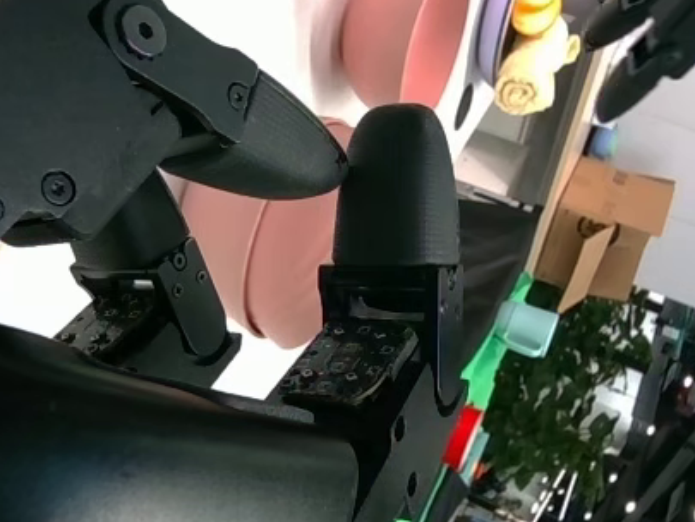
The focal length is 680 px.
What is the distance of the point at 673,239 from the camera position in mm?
2238

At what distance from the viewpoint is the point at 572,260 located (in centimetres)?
206.4

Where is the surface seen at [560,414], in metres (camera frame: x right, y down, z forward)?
(1.217, 0.879, 3.795)

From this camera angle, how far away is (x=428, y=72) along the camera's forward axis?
0.499 metres

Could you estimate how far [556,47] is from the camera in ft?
2.459

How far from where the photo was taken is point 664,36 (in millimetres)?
321

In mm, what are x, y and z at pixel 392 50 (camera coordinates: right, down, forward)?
(27, -124, 404)

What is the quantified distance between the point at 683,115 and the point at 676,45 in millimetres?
1888

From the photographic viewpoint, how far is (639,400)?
186.48 inches

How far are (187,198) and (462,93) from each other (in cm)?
51.1

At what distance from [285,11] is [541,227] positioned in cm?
169.6

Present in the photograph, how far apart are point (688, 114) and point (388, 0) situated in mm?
1876

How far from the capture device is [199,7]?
0.305m

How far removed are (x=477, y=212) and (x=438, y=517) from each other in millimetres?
640

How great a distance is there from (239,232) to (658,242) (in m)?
2.241

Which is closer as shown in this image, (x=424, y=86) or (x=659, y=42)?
(x=659, y=42)

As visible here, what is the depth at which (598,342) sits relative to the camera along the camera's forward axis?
3691 millimetres

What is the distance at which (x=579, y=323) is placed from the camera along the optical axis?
3690 mm

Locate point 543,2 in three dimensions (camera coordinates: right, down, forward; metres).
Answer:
(0.209, -0.275, 0.720)
